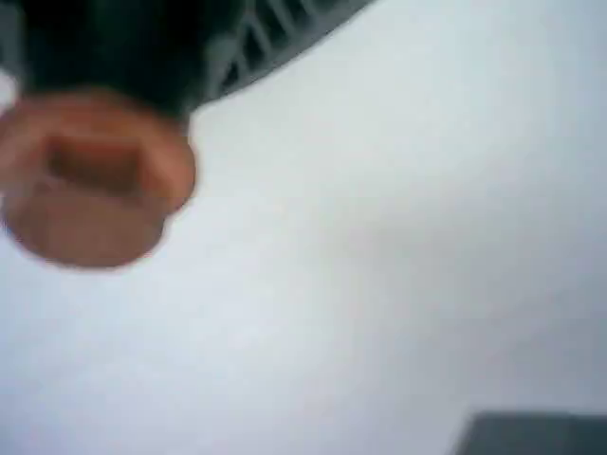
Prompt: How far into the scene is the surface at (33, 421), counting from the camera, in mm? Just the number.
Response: 214

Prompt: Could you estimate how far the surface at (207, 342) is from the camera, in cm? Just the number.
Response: 23.3

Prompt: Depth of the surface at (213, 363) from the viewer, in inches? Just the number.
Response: 8.9

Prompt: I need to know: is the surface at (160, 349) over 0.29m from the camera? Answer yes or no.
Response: No

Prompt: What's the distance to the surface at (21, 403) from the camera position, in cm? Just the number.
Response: 22.1

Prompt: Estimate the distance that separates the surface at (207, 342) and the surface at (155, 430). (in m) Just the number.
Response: 0.048

